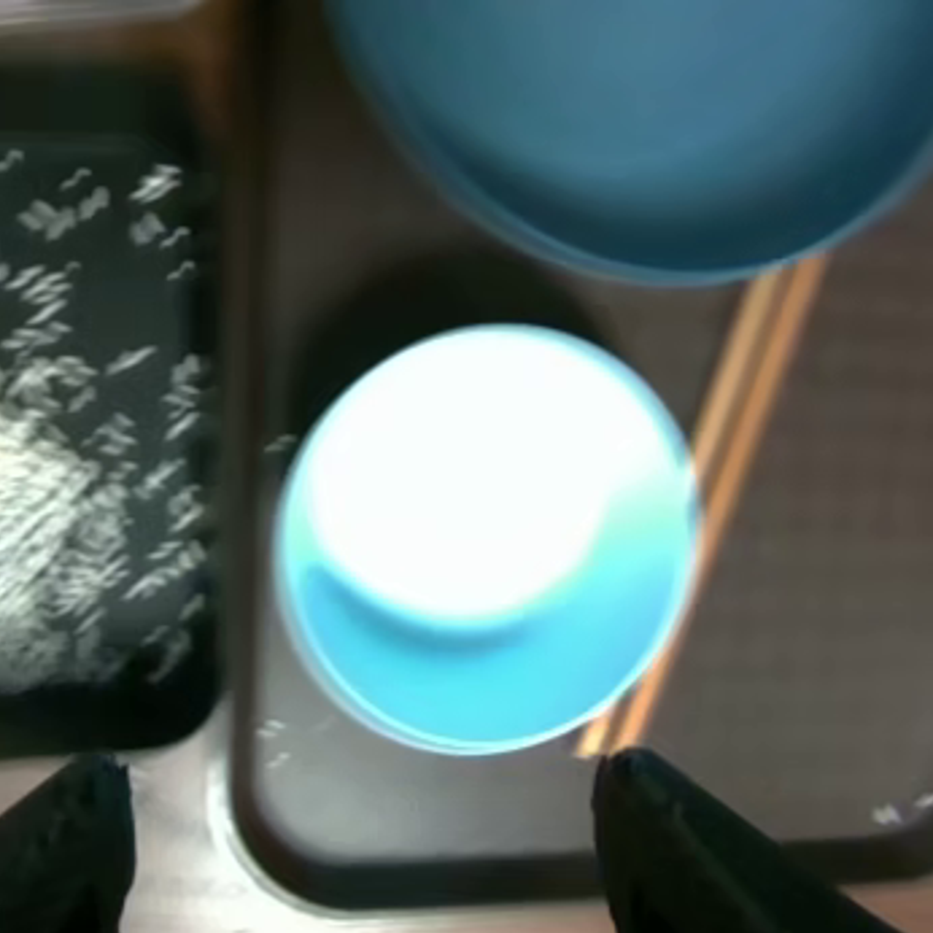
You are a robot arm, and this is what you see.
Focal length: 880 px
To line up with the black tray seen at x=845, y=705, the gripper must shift right.
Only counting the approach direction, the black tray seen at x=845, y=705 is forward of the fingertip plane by 19 centimetres.
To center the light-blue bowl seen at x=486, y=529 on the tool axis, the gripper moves 4 centimetres to the right and 7 centimetres down.
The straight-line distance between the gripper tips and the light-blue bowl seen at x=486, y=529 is 20 centimetres.
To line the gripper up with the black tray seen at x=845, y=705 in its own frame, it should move 18 centimetres to the right and 14 centimetres down.
